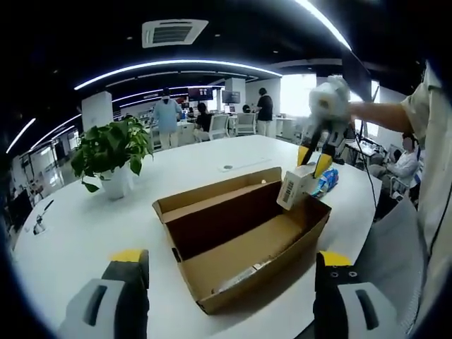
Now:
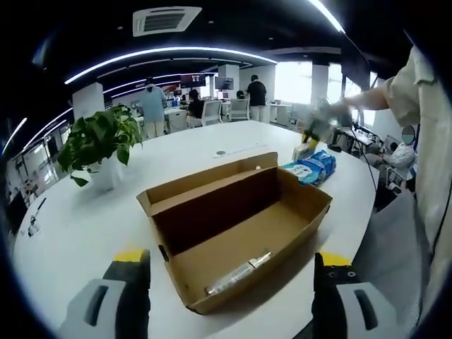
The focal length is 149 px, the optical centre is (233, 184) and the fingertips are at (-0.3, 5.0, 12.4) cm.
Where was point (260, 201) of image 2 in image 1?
[265, 212]
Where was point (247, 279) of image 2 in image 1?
[250, 279]
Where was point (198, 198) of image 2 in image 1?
[208, 209]
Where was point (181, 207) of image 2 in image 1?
[192, 216]
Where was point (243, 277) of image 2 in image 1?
[246, 277]
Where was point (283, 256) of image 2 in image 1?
[285, 261]
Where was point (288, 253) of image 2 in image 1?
[289, 259]
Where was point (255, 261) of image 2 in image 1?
[259, 265]
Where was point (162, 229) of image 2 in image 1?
[173, 235]
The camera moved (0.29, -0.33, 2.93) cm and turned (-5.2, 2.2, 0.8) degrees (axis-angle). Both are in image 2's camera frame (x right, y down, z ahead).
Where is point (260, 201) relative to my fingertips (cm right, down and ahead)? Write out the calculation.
Match in image 1: (265, 212)
Lens distortion: small
Without the rotation = (265, 212) rotated by (5.2, -2.2, -0.8) degrees = (259, 198)
Shift in y = 198 − 201 = -3 px, too small to triangulate
Depth ≈ 34.8 cm
Right of the camera ≈ 6.6 cm
Down from the camera ≈ 4.1 cm
From the fingertips = (right, down, depth) − fingertips = (6.6, 4.1, 34.8) − (-0.3, 5.0, 12.4) = (6.9, -0.9, 22.4) cm
Would closing now pinch that exact spot? no
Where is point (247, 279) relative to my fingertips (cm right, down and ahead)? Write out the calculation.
Match in image 1: (250, 279)
Lens distortion: noticeable, but triangulation still works here
Without the rotation = (250, 279) rotated by (5.2, -2.2, -0.8) degrees = (245, 260)
Shift in y = 260 − 279 = -19 px
Pixels from centre = 260 − 184 = 76 px
Depth = (focal length × move down − pixels from centre × move ahead) / shift = (149 × (-0.33) − 76 × 2.93) / (-19) = (-49.17 − 222.68) / (-19) = -271.85 / (-19) = 14.3 cm
Right of the camera ≈ 1.6 cm
Down from the camera ≈ 10.7 cm
From the fingertips = (right, down, depth) − fingertips = (1.6, 10.7, 14.3) − (-0.3, 5.0, 12.4) = (1.9, 5.7, 1.9) cm
Would closing now pinch that exact spot? no
